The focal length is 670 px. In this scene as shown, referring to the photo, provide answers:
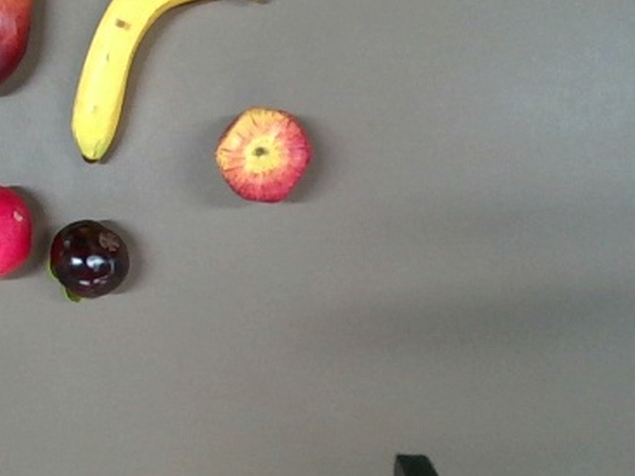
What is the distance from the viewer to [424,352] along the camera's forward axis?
563mm

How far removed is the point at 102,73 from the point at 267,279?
0.678ft

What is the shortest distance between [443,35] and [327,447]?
34.7 cm

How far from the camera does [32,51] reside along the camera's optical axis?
0.52m

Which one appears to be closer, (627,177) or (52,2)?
(52,2)

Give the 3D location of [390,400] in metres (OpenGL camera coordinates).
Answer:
(0.059, -0.135, -0.566)

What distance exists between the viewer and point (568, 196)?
1.830ft

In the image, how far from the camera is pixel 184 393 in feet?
1.82

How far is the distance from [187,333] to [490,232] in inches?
10.18

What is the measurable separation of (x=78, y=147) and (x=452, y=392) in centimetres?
36.1

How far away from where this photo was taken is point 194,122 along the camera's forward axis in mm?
532

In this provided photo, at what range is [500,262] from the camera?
0.56 m

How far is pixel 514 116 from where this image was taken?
1.800 ft

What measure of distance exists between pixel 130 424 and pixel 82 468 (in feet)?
0.19

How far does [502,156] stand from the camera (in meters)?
0.55

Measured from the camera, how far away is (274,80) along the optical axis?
53.3cm

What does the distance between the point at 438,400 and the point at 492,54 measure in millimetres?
281

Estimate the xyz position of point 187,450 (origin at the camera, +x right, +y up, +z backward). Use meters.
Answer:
(-0.110, -0.181, -0.559)

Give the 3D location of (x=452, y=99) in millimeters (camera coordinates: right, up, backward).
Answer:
(105, 109, -544)

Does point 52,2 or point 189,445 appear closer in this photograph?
point 52,2
